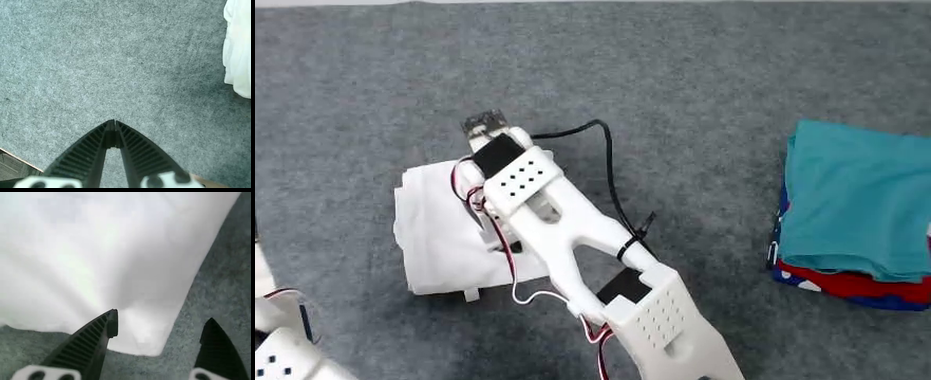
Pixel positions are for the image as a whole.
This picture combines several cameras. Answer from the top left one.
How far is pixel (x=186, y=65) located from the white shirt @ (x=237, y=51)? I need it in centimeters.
5.3 centimeters
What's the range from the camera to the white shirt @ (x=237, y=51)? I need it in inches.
7.5 inches
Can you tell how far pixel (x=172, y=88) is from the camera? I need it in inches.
8.4 inches
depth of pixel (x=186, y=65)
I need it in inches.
8.2 inches
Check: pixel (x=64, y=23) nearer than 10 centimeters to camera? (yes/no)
no
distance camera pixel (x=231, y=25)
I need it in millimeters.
194 millimeters
